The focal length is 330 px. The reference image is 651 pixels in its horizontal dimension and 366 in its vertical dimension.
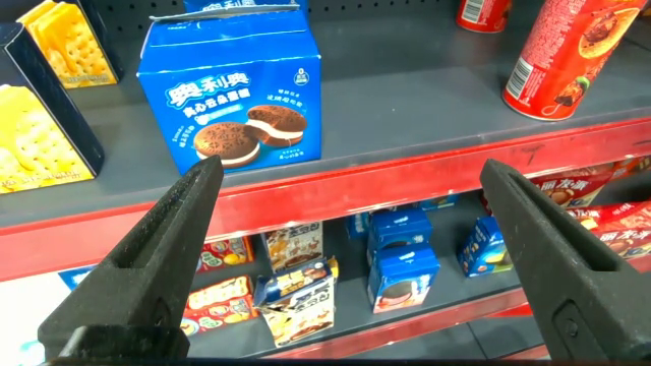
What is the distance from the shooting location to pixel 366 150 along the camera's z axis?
28.2 cm

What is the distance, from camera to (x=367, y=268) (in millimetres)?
650

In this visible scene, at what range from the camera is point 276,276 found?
1.576 feet

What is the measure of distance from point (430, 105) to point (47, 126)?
31.4cm

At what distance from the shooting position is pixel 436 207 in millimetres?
748

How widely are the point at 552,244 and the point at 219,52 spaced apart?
203mm

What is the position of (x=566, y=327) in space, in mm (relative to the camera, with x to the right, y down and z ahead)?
(59, 34, 80)

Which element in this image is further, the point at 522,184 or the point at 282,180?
the point at 282,180

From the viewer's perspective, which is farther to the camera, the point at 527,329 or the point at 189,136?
the point at 527,329

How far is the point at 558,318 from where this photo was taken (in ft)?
0.271

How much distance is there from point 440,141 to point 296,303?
31.6cm

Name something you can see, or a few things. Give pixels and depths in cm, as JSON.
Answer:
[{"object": "blue cookie box", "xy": [239, 86], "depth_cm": 21.2}]

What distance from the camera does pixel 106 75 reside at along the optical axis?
13.61 inches

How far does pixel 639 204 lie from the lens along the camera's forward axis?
625mm

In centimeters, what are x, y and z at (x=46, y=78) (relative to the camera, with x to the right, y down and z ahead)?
(-18.4, -7.2, 21.7)

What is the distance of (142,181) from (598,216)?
73.6 cm

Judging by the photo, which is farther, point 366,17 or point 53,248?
point 366,17

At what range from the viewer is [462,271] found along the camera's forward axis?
65.8cm
